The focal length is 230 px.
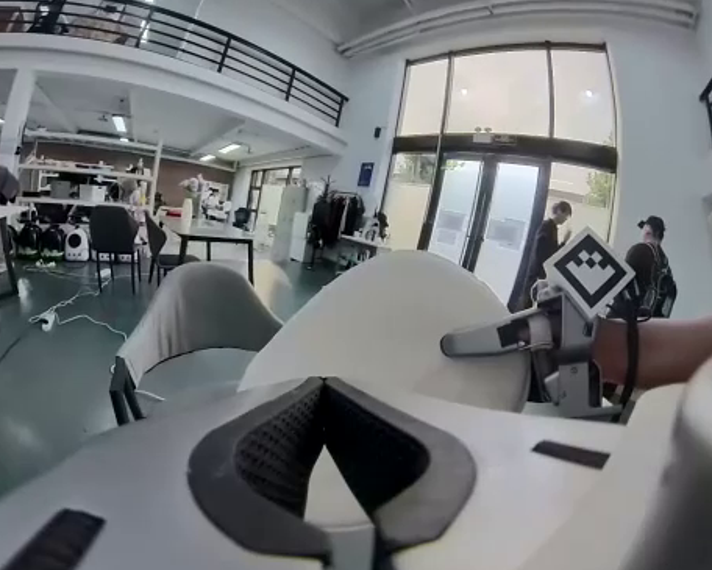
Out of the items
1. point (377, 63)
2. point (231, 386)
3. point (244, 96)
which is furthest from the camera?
point (377, 63)

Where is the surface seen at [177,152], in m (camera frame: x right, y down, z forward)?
(-4.050, -3.057, 3.980)

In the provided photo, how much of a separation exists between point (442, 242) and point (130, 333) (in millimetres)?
3857

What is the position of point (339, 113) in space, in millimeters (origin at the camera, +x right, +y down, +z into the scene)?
(-240, -3471, 4068)

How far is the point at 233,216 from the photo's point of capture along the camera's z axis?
16.187 ft

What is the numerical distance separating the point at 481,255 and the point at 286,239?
11.821 feet

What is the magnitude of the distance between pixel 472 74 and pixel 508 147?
4.788 ft

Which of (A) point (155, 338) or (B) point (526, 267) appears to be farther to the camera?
(B) point (526, 267)

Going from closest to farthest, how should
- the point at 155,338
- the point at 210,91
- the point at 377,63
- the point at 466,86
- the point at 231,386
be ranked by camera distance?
the point at 155,338 → the point at 231,386 → the point at 210,91 → the point at 466,86 → the point at 377,63

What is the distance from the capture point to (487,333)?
0.686ft

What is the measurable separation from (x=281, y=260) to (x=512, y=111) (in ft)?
15.274

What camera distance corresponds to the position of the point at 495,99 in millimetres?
2754

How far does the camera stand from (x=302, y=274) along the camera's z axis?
12.406ft

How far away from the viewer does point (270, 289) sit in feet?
9.054

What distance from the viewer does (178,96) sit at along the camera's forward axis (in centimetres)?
203.5

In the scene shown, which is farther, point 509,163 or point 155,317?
point 509,163

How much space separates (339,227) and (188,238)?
2904mm

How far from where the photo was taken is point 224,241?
4.520ft

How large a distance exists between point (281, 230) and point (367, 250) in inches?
86.42

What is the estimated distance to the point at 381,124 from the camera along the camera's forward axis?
3.670m

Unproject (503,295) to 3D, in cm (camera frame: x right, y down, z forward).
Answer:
(208.2, 17.5, 313.9)

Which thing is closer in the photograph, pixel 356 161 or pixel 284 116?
pixel 284 116

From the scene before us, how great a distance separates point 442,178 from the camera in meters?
3.470
